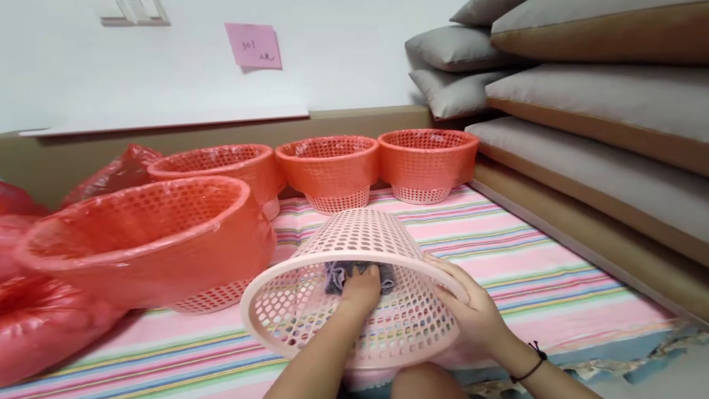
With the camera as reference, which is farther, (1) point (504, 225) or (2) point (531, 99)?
(1) point (504, 225)

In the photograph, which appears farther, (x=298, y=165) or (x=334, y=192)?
(x=334, y=192)

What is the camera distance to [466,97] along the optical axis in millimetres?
718

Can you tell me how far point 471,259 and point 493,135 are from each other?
0.473 metres

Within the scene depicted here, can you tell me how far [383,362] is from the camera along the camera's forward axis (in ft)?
1.218

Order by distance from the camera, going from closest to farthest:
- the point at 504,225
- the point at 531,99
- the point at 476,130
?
the point at 531,99 < the point at 504,225 < the point at 476,130

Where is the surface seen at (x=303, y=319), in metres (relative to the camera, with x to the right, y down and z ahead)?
(-0.088, 0.274, 0.418)

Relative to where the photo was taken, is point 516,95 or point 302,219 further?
point 302,219

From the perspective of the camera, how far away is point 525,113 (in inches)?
22.35

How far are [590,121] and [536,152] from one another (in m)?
0.159

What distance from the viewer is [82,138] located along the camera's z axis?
0.993 meters

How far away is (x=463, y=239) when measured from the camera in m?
0.627

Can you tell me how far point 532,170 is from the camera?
582mm

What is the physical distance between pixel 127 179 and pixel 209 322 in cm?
59.4

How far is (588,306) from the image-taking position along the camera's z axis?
1.403ft

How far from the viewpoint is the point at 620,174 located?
41.4 cm

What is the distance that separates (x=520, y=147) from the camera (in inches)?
23.89

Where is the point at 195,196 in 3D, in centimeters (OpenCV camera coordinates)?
(-35.1, -0.7, 56.1)

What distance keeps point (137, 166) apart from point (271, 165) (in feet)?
1.265

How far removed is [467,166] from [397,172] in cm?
21.1

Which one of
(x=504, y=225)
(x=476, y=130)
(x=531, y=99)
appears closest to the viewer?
(x=531, y=99)

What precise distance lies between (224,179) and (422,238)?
1.650 feet

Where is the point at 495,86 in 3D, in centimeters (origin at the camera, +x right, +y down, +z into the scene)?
(35.7, -37.7, 60.3)
